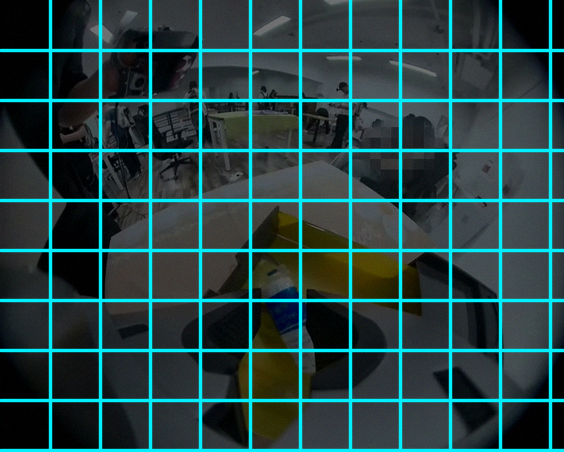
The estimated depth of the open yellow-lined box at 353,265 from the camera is 0.175 m.
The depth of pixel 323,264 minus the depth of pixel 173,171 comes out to -1.503 m.
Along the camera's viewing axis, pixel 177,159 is 1.601 m out.
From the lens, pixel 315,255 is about 0.185 m away.
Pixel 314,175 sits 0.336 m from the camera.
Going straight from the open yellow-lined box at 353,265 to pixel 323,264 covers 0.044 m.
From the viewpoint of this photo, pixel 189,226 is 0.195 m away.
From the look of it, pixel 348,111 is 2.529 m from the camera.
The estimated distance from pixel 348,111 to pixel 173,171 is 4.036 m.
